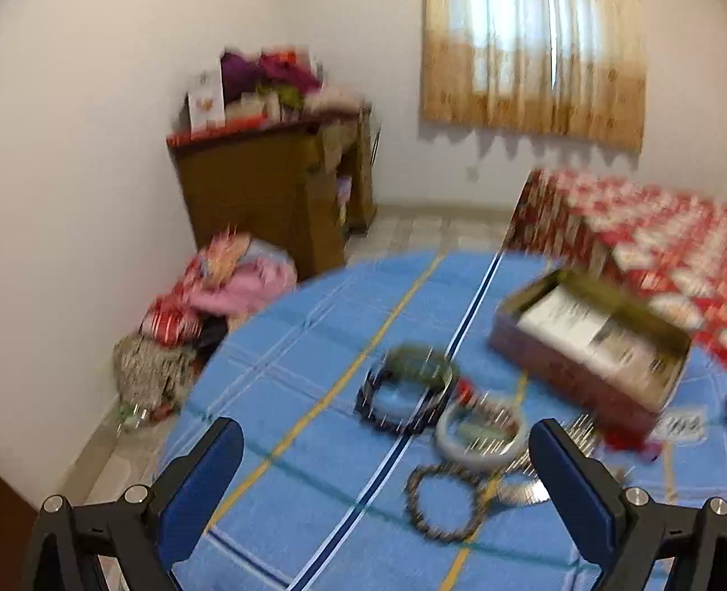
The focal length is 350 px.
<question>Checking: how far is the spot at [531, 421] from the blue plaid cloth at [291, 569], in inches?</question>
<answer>8.8 in</answer>
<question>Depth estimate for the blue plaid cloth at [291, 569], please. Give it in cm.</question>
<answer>16.5 cm</answer>
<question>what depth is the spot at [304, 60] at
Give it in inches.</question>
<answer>62.7 in</answer>
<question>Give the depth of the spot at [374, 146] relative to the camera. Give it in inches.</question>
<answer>84.2 in</answer>
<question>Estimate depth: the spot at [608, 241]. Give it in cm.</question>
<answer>59.6 cm</answer>
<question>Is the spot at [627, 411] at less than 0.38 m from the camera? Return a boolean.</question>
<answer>true</answer>
